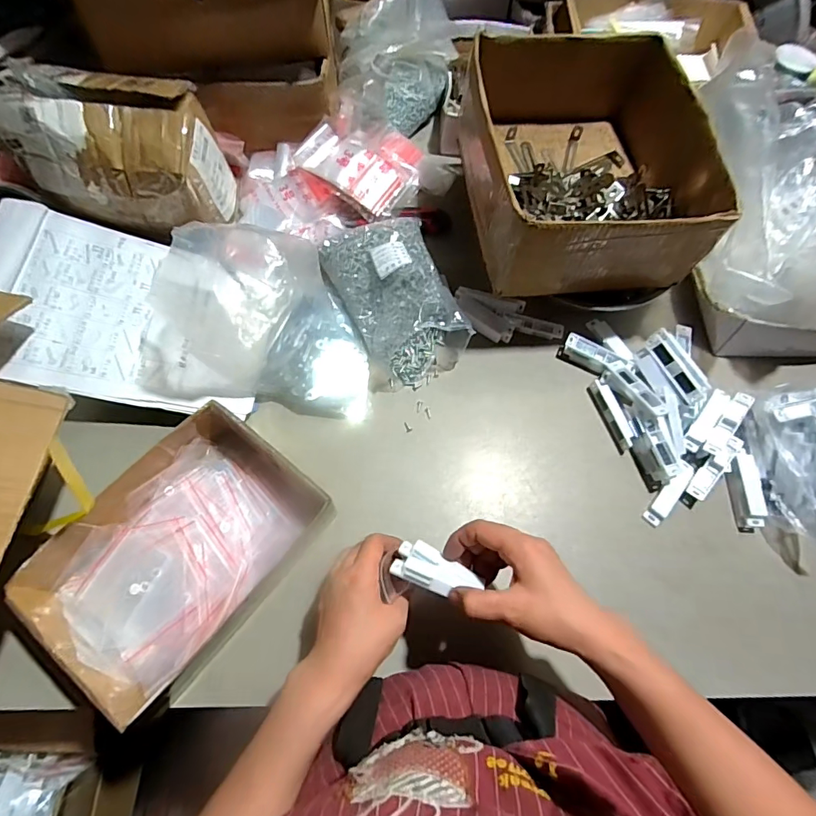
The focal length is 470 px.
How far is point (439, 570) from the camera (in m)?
0.415
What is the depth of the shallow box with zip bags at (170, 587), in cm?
47.9
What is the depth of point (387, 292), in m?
0.567
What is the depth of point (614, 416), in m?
0.585
